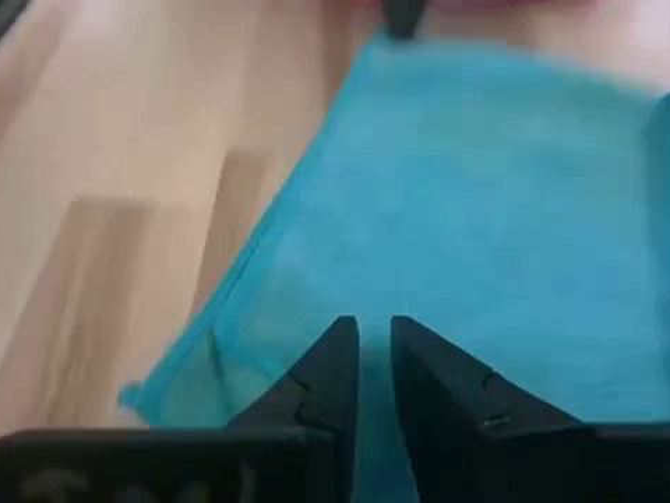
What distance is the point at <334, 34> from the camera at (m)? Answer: 0.209 m
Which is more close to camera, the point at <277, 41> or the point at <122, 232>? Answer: the point at <122, 232>
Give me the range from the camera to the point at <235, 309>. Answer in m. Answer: 0.123 m
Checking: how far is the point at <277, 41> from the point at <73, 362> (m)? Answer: 0.155 m
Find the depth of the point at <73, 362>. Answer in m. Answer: 0.114 m
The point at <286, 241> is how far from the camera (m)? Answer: 0.138 m
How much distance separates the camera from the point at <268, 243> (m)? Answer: 0.136 m
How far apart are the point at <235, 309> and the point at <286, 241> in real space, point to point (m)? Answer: 0.027 m
